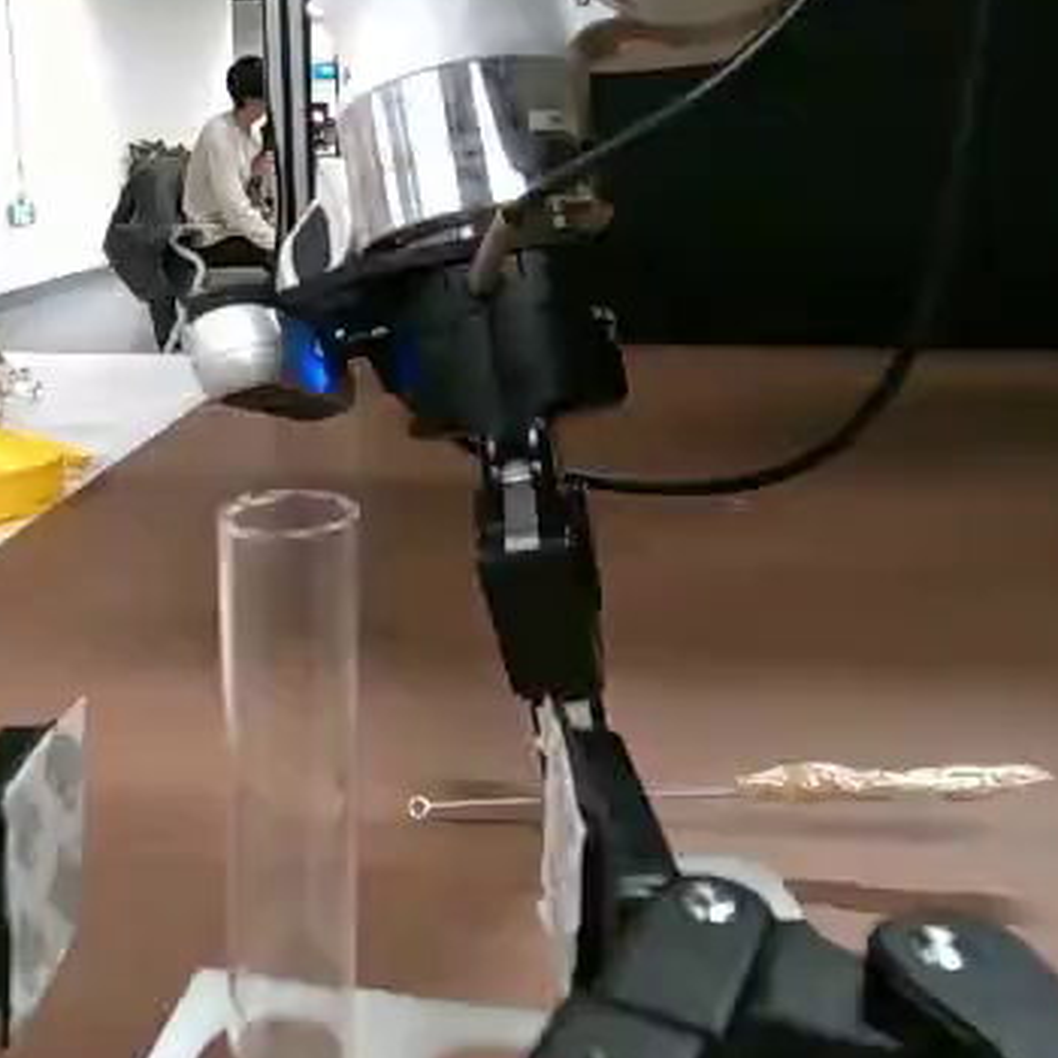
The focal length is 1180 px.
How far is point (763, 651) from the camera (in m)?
0.51
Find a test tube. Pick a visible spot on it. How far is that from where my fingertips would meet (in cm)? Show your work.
Where the fingertips would meet: at (315, 765), depth ≈ 15.6 cm
Test tube: at (288, 542), depth ≈ 16.5 cm
Forward = object depth - fingertip depth = 16.5 - 15.6 = 0.9 cm
Right of the fingertips ≈ -0.4 cm
Down from the fingertips ≈ -2.9 cm
Total distance = sqrt(forward^2 + right^2 + down^2) = sqrt(0.9^2 + (-0.4)^2 + (-2.9)^2) = 3.1 cm
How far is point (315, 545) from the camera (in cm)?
16.6
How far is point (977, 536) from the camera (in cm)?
64.8
